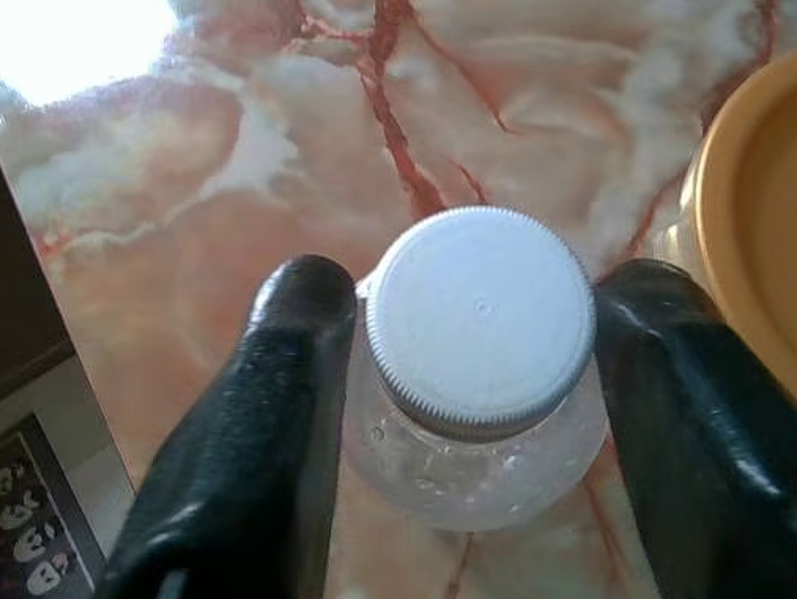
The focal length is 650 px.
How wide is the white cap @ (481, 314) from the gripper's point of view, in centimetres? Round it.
3 cm.
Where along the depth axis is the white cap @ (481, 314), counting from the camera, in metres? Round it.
0.09 m.
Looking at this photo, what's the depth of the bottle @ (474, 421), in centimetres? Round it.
9 cm.
